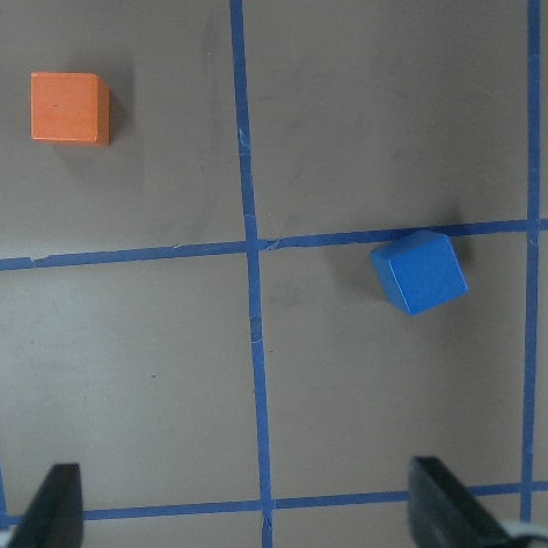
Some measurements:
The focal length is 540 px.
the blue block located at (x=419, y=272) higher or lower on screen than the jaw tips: higher
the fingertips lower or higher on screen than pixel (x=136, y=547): higher
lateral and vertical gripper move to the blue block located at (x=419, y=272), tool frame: right: 15.4 cm and up: 3.9 cm
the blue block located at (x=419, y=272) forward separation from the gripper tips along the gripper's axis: 25.3 cm
